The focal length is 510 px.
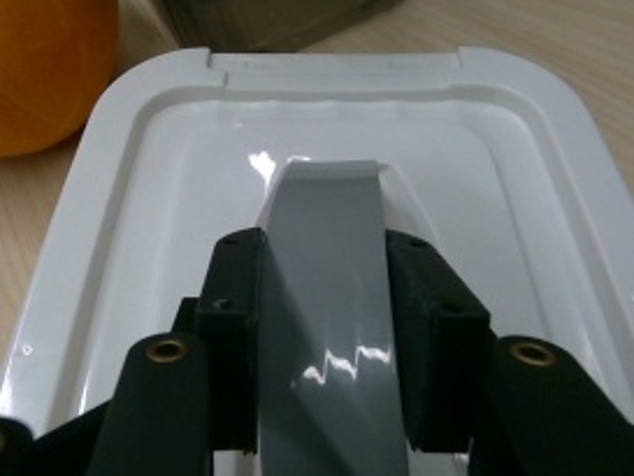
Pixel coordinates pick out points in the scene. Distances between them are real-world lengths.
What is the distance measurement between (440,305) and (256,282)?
0.092ft

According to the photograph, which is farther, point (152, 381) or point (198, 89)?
point (198, 89)

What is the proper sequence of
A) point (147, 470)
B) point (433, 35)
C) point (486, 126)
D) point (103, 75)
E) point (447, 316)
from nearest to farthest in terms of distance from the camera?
point (147, 470) < point (447, 316) < point (486, 126) < point (103, 75) < point (433, 35)

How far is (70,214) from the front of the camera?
15.6 cm

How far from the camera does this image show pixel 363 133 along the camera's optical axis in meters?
0.18

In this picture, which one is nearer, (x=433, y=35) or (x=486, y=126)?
(x=486, y=126)

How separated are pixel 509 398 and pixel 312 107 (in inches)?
5.61

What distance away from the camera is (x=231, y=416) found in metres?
0.08

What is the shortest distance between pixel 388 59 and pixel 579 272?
100mm

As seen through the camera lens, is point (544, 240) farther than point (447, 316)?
Yes

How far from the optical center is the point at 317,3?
23.3cm

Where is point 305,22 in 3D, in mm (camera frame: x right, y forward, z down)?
(-6, 237, -102)

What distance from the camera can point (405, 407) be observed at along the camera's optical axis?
8.2 cm

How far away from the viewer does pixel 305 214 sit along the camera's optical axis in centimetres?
10.0

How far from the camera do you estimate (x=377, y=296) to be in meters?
0.09

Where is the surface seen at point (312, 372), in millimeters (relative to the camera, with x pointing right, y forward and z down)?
(-1, 81, 21)

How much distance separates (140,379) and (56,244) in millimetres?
106

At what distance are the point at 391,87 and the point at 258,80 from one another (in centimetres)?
4.8

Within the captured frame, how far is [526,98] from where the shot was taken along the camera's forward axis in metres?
0.18

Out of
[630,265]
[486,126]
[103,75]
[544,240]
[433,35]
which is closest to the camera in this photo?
[630,265]

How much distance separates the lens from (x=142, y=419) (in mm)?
55

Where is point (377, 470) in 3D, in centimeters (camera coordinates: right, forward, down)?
(0.9, 7.5, 3.4)

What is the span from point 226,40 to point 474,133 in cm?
11.7
